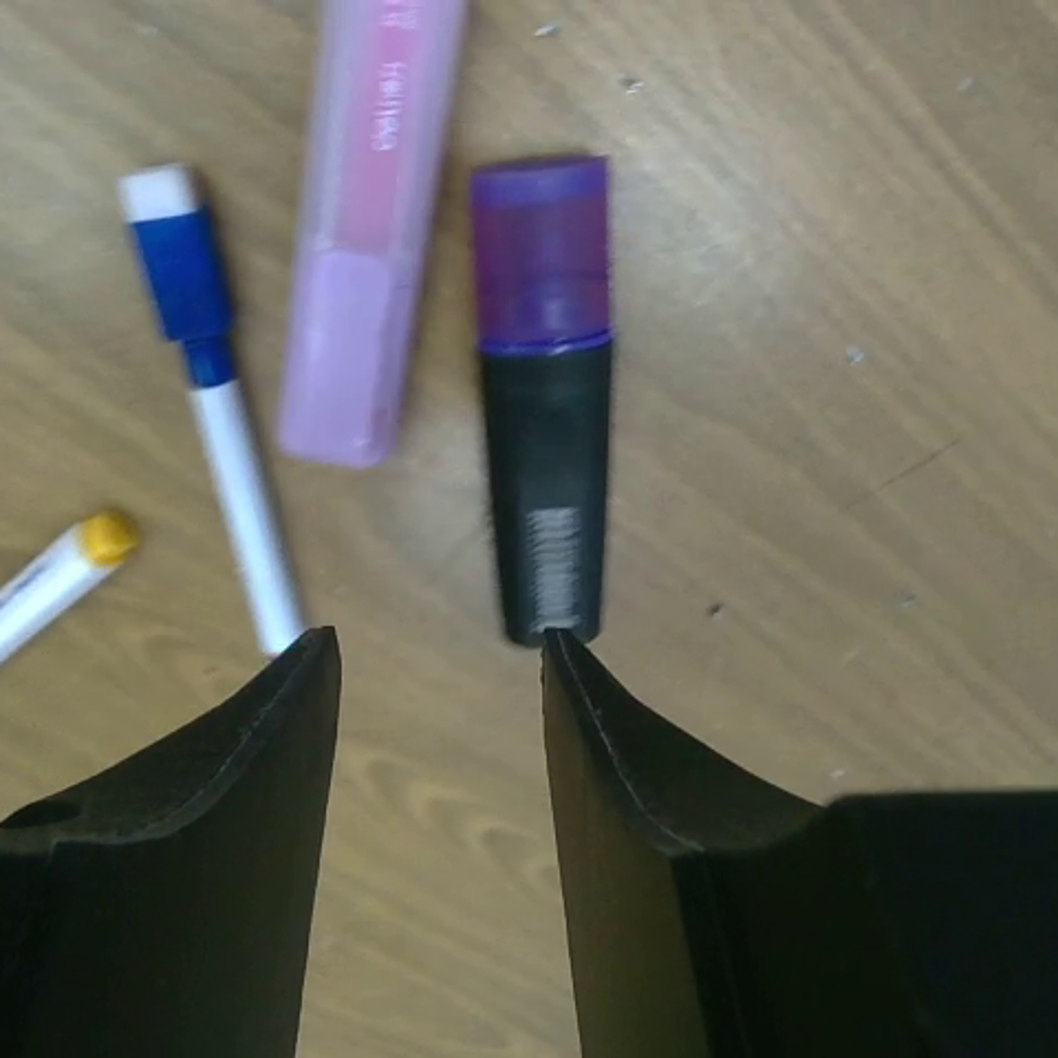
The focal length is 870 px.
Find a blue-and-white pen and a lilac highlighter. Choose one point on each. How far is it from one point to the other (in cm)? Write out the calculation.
Blue-and-white pen: at (175, 241), depth ≈ 15.8 cm
Lilac highlighter: at (386, 76), depth ≈ 14.5 cm
Offset across the image ≈ 4.7 cm
Depth offset = 15.8 - 14.5 = 1.3 cm
Straight-line distance = √(offset across the image² + depth offset²) = √(4.7² + 1.3²) = 4.9 cm
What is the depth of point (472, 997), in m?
0.285
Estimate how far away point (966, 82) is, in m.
0.160
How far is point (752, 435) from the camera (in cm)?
19.3
